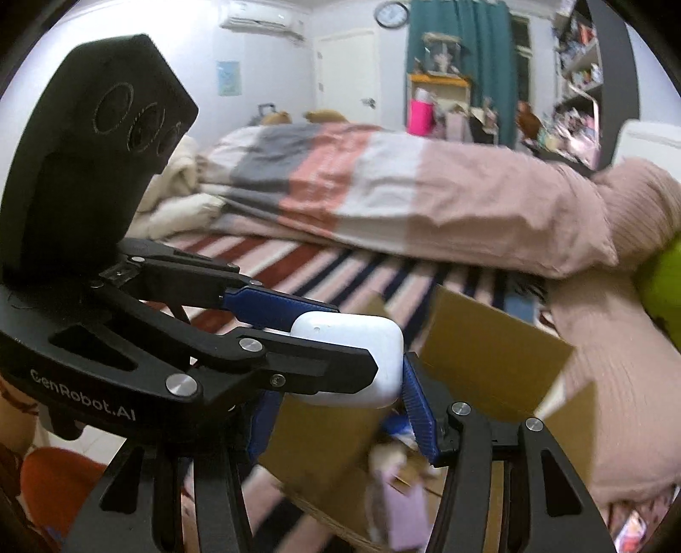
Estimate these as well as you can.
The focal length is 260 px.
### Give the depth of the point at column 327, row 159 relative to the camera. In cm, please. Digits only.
61.4

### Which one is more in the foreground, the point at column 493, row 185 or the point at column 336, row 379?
point at column 336, row 379

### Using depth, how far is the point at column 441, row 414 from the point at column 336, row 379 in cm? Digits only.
3.6

